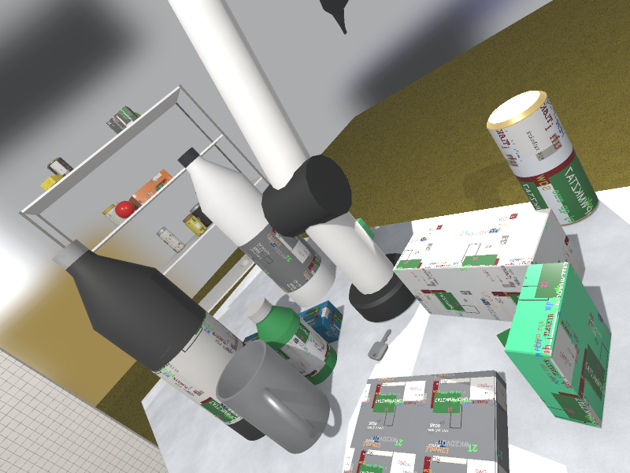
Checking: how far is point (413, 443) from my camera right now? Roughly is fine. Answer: 0.28 m
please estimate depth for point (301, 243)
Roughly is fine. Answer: 0.57 m
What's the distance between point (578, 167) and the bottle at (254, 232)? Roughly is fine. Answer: 0.40 m
